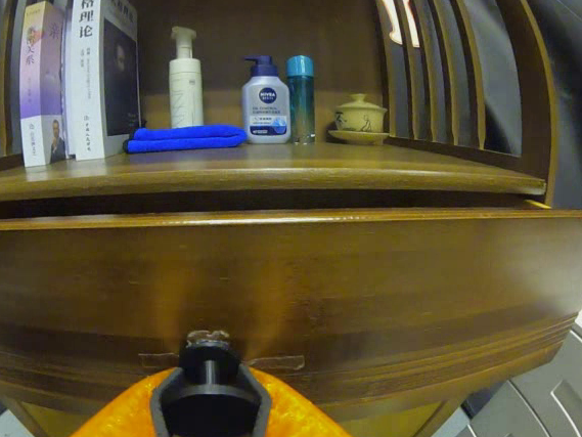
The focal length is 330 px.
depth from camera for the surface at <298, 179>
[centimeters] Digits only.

19.7

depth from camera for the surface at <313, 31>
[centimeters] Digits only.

48.1

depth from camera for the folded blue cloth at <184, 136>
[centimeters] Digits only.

35.3

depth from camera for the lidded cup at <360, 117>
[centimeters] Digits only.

44.4

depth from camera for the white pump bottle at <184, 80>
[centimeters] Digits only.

37.9

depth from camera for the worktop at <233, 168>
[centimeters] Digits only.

20.2

